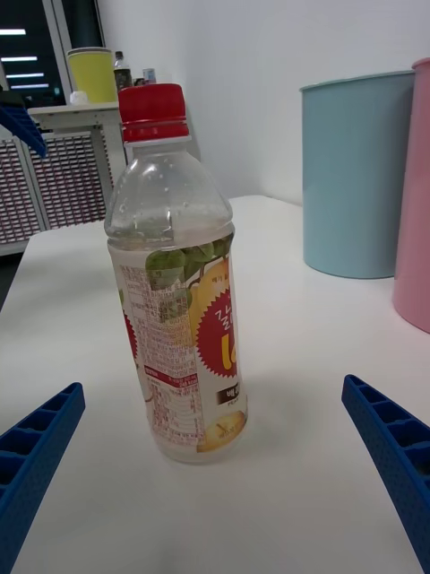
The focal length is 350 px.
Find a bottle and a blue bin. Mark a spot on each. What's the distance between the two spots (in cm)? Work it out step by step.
Bottle: at (169, 242), depth ≈ 15.9 cm
Blue bin: at (354, 148), depth ≈ 37.4 cm
Offset in the image plane ≈ 21.5 cm
Depth offset = 37.4 - 15.9 = 21.5 cm
Distance = sqrt(offset in the image plane^2 + depth offset^2) = sqrt(21.5^2 + 21.5^2) = 30.4 cm
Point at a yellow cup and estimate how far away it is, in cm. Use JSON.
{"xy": [94, 73], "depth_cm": 147.8}
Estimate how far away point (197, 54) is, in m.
1.15
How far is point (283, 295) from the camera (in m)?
0.41
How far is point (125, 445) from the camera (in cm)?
23.4
